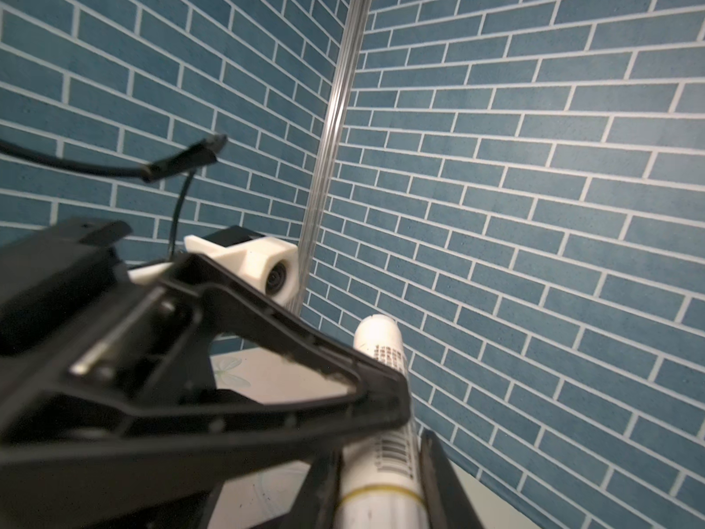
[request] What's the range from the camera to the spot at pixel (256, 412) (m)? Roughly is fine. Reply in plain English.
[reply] The spot at pixel (256, 412) lies at roughly 0.07 m from the camera.
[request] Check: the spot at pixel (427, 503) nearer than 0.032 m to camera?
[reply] No
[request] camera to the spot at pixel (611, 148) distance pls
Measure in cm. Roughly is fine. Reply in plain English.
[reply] The spot at pixel (611, 148) sits 42 cm from the camera.
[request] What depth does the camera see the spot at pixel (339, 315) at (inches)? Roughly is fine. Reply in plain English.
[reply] The depth of the spot at pixel (339, 315) is 30 in.
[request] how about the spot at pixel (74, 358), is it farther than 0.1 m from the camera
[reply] No
